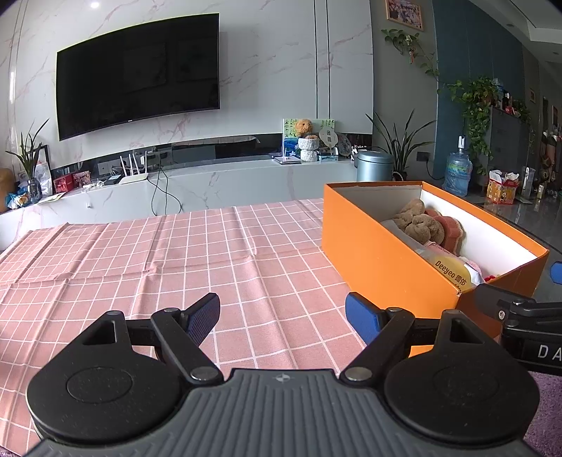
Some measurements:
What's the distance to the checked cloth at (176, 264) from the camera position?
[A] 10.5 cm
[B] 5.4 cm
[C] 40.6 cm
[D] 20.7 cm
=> C
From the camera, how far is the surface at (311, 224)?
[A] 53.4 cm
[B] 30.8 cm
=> A
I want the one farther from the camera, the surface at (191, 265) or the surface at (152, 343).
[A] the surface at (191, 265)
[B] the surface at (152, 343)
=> A
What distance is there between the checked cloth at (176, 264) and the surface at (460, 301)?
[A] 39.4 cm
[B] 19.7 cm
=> A
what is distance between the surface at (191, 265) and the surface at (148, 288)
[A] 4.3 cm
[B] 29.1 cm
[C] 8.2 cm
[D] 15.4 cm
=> C
